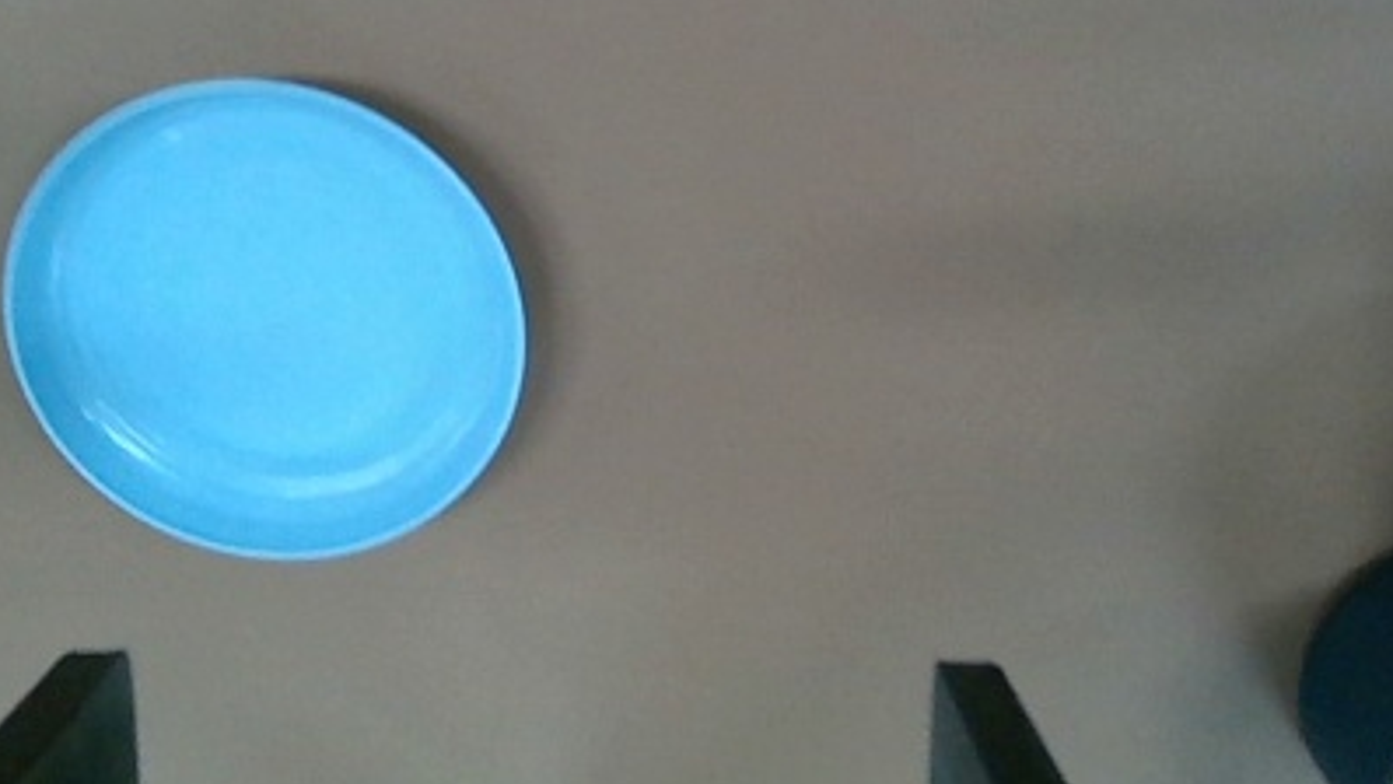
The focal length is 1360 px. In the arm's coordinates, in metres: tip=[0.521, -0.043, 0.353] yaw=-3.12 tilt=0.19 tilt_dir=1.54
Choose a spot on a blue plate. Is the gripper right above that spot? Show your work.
Blue plate: at (264, 309)
Going straight down, the gripper lands at: (606, 70)
Offset right in the picture ≈ -0.136 m
Offset up in the picture ≈ -0.095 m
Picture right, in the arm's axes = (cos(yaw), sin(yaw)) = (cos(-3.12), sin(-3.12)) = (-1.000, -0.022)
Picture up, in the arm's axes = (-sin(yaw), cos(yaw)) = (0.022, -1.000)
Move = offset right * picture right + offset up * picture up = -0.136 * (-1.000, -0.022) + (-0.095) * (0.022, -1.000) = (0.134, 0.098) m
New position = tip + move = (0.521, -0.043) + (0.134, 0.098) = (0.655, 0.055) m
Distance to move = sqrt(0.134^2 + 0.098^2) = 0.166 m
Lined up (within 0.02 m)? 0.166 >= 0.02, so no
